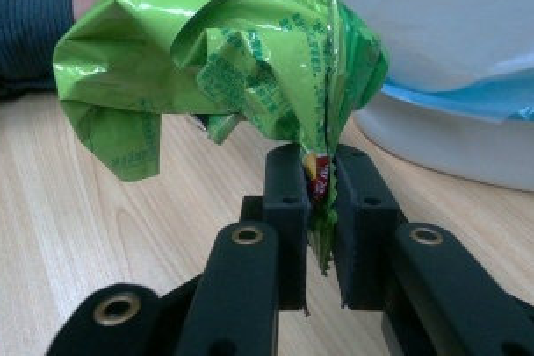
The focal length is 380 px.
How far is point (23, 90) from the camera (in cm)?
27.8
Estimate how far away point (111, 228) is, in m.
0.22
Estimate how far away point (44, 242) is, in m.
0.21
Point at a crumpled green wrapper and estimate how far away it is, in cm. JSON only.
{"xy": [238, 55], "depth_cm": 9.1}
